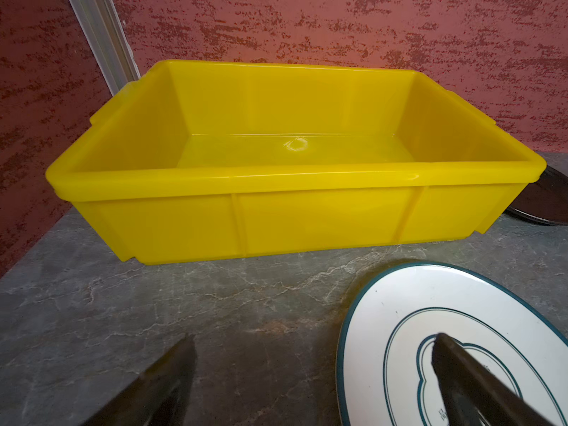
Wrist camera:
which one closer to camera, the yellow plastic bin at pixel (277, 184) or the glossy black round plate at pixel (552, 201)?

yellow plastic bin

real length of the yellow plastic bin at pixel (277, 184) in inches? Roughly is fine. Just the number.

14

